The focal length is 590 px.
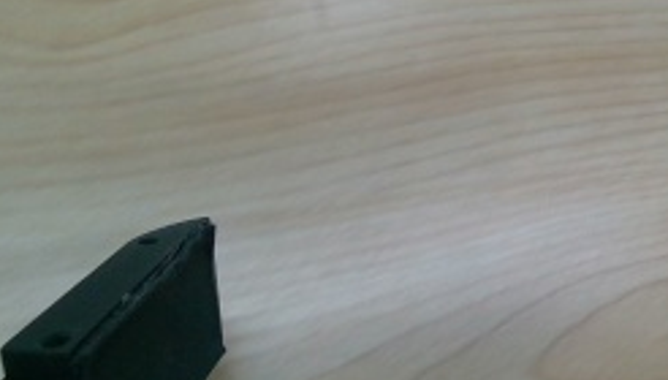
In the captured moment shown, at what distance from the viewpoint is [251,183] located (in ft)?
0.432

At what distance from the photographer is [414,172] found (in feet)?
0.448

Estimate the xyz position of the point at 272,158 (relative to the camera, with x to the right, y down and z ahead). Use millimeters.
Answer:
(-13, -7, 135)

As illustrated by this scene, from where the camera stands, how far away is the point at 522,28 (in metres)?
0.163

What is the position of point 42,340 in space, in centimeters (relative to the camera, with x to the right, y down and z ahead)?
(-3.0, 1.6, 6.6)

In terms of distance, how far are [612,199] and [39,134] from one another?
0.130 metres

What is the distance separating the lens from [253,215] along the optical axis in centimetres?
12.8

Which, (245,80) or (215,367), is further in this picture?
(245,80)

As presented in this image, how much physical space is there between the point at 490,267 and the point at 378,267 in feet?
0.082

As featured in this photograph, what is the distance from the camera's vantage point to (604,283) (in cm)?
12.7

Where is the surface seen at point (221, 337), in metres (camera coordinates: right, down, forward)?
(-0.021, 0.028, 0.113)

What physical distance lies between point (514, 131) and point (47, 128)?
10.6cm

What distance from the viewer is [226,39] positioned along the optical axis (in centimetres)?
15.0

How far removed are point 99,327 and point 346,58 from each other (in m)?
0.100

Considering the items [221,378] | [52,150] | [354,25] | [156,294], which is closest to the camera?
[156,294]

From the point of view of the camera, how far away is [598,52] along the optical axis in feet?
0.530

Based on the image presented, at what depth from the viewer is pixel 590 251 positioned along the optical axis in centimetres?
13.1

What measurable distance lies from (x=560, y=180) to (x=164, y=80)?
0.097 metres

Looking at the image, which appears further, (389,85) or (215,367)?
(389,85)

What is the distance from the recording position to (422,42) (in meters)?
0.156

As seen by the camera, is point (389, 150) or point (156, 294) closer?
point (156, 294)

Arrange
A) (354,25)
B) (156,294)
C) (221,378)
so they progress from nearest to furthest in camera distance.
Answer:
(156,294) < (221,378) < (354,25)
